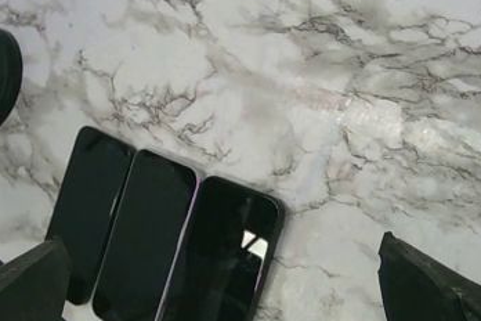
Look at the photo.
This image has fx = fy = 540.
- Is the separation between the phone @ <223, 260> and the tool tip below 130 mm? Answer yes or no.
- No.
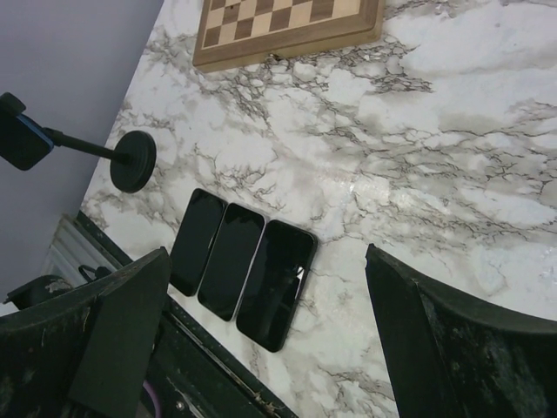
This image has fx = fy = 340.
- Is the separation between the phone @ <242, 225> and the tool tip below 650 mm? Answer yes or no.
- Yes.
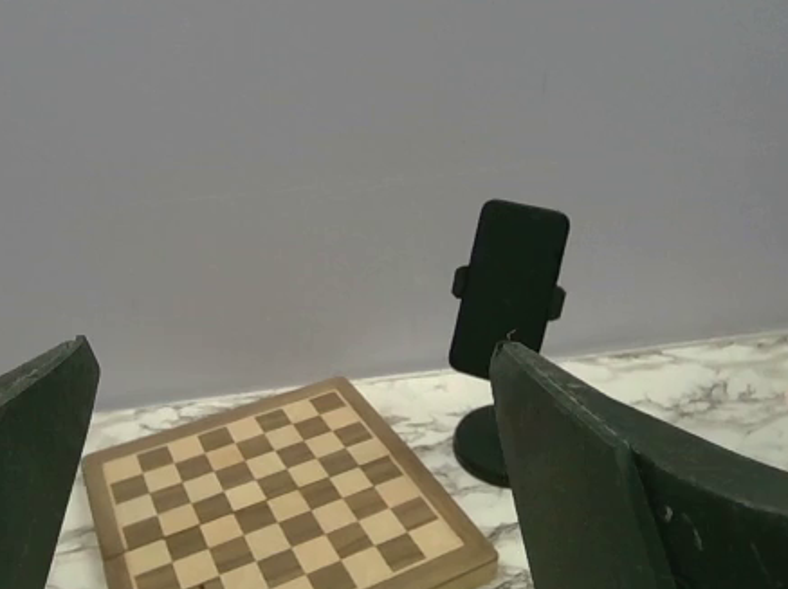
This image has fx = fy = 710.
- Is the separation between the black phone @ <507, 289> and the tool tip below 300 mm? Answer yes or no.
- No.
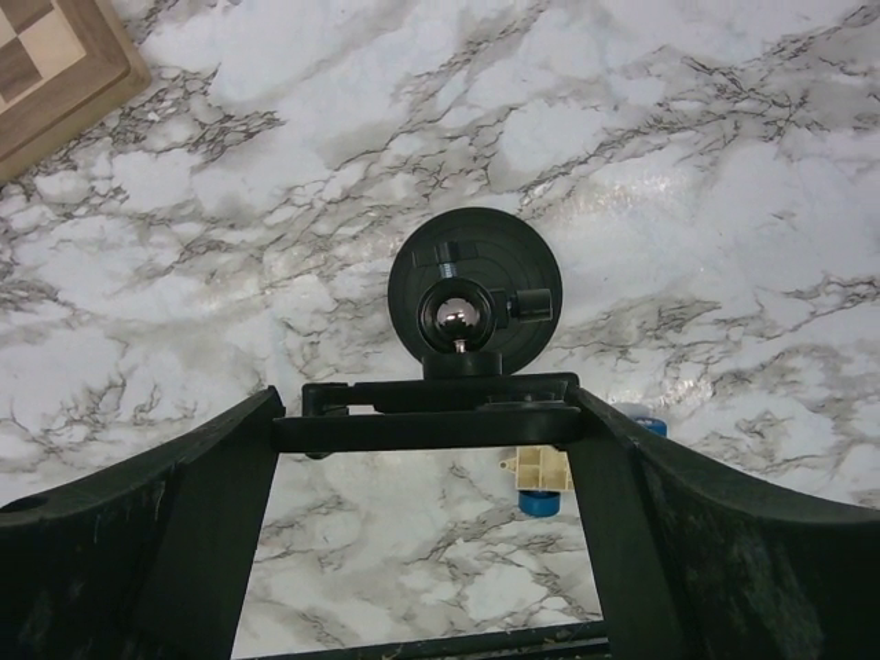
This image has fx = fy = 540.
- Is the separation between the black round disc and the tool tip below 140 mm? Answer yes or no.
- No.
